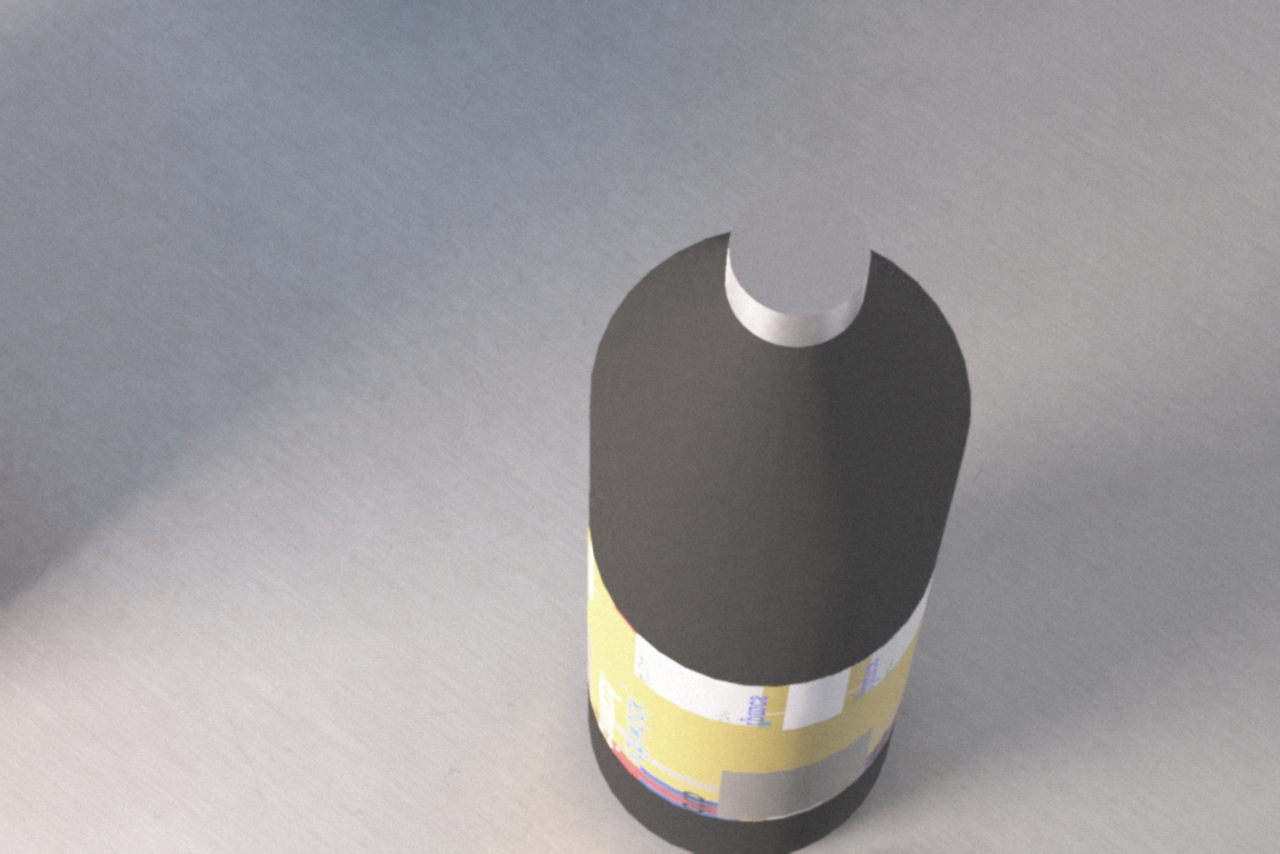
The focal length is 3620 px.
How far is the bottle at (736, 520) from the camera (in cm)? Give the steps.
Actual span ~ 8.7 cm
Edges: (589, 519), (946, 522)
Span in the image = sqrt((946 - 589)**2 + (522 - 519)**2) = 357 px
Depth = focal length * actual span / span in the image = 3620 * 8.7 / 357 = 88.2 cm
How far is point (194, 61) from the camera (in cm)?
112.8
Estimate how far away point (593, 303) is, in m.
1.10
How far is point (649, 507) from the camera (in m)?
0.82
